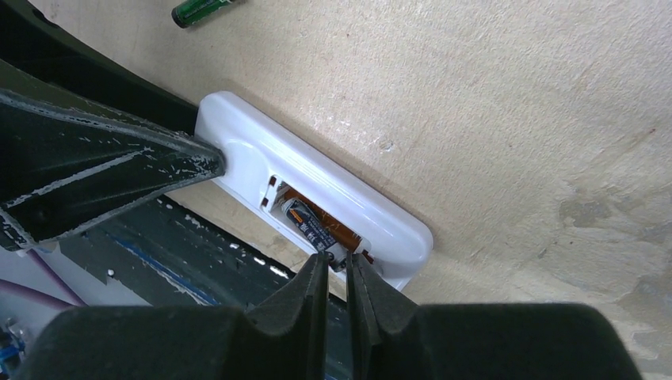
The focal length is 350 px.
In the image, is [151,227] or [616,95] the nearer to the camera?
[616,95]

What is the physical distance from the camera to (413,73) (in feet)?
0.445

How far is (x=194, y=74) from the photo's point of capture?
18.5 centimetres

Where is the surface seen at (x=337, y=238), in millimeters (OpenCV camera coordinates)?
(-2, 20, 159)

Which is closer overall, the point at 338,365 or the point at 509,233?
the point at 509,233

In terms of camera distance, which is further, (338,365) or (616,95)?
(338,365)

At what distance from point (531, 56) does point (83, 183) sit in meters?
0.177

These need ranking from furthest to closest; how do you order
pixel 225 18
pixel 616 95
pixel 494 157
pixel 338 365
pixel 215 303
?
pixel 215 303
pixel 338 365
pixel 225 18
pixel 494 157
pixel 616 95

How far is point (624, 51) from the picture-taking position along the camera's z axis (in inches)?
4.17

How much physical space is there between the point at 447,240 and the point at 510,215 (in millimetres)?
29

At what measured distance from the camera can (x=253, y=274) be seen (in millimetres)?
221

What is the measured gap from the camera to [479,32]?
0.121 metres

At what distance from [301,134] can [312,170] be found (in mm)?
26

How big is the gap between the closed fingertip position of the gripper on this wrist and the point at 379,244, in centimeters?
1.9

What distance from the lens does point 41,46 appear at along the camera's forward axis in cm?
13.7

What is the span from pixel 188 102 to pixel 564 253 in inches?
7.89

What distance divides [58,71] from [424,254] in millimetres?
173

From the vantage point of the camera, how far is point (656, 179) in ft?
0.374

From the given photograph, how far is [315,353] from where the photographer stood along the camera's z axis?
0.282 feet

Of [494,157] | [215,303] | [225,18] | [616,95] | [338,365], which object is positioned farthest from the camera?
[215,303]

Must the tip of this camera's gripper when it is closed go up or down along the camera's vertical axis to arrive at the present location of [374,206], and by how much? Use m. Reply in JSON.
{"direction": "up", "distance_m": 0.021}

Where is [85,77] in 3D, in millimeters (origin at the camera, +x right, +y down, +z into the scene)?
(-113, -51, 149)

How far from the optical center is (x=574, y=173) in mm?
124

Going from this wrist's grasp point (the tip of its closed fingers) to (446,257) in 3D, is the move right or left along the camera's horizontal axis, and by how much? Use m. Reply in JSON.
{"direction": "right", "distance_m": 0.050}

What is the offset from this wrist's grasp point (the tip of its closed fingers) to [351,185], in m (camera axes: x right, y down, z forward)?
(0.006, -0.030, 0.002)

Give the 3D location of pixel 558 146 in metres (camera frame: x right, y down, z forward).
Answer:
(0.078, -0.018, 0.123)

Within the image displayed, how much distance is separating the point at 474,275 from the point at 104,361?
15.1 cm
